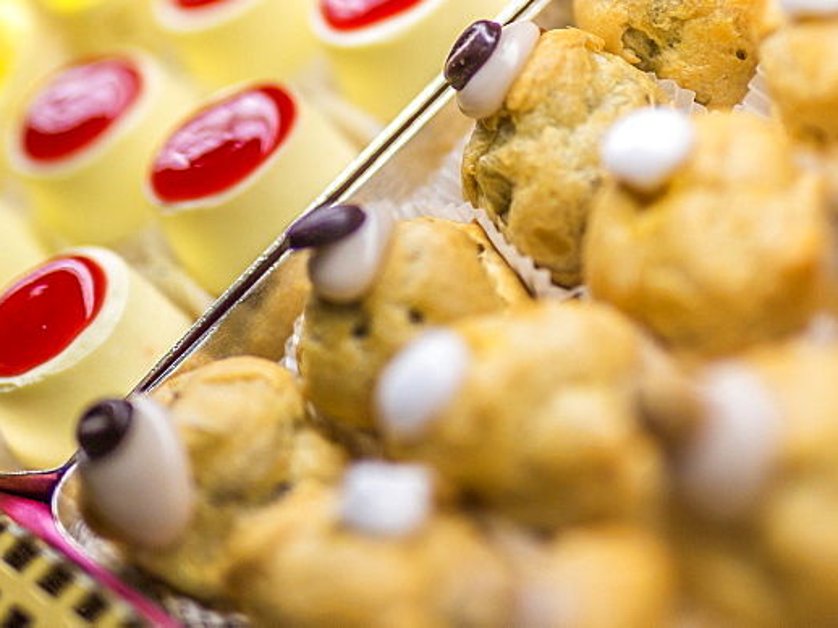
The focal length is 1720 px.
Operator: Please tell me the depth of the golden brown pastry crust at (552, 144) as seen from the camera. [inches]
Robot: 12.1 inches
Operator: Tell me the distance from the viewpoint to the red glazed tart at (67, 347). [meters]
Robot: 0.354 meters
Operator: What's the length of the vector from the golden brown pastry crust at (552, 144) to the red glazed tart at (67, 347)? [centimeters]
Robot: 11.9 centimeters
